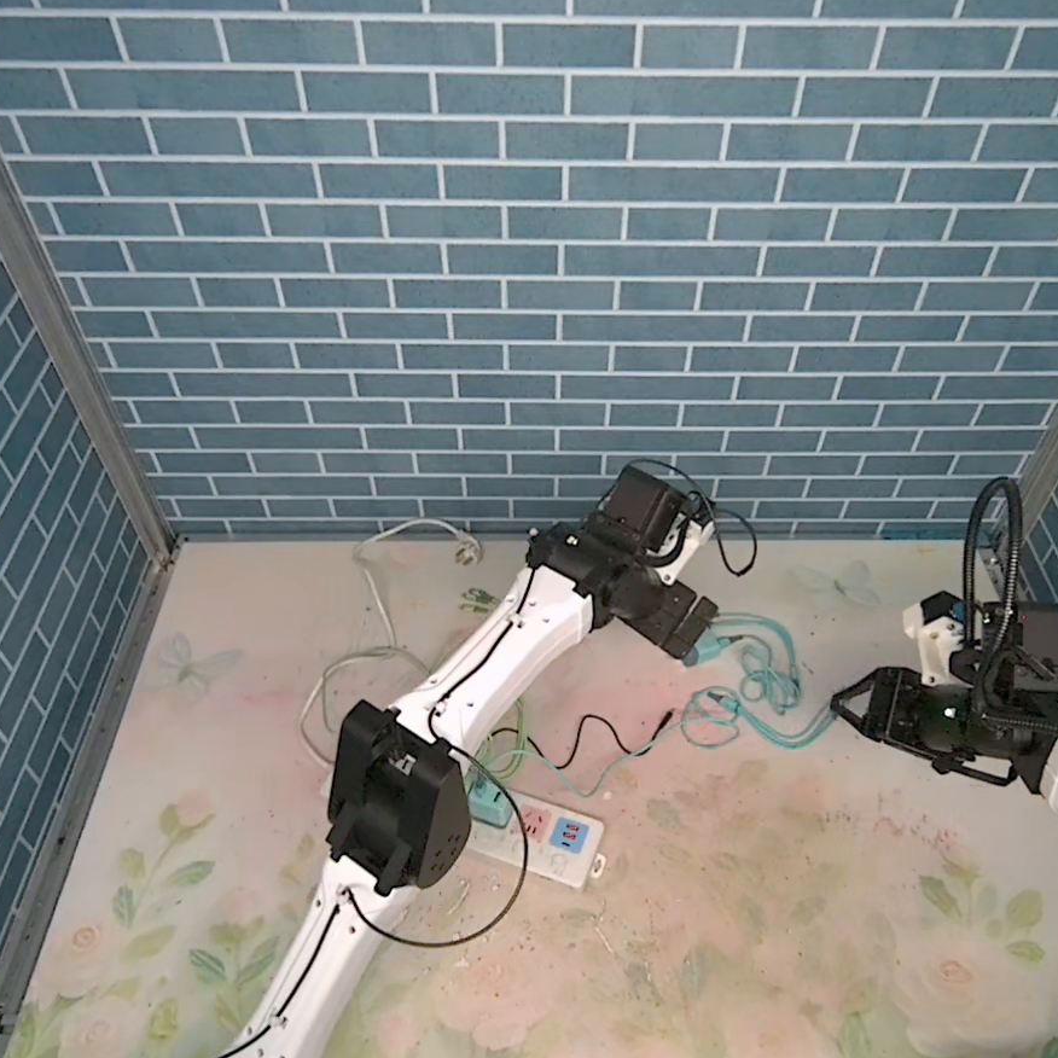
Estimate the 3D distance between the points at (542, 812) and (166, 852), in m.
0.403
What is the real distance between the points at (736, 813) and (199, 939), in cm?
57.1
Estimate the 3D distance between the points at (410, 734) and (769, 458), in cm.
73.9
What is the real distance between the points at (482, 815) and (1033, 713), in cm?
51.9
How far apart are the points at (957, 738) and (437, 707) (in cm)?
43.2
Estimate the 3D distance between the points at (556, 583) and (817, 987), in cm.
48.6
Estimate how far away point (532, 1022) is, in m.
0.838
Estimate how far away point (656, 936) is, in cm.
89.0
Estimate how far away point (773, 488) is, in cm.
121.4
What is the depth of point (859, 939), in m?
0.890
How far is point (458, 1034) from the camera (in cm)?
82.8
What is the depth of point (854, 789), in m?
0.994
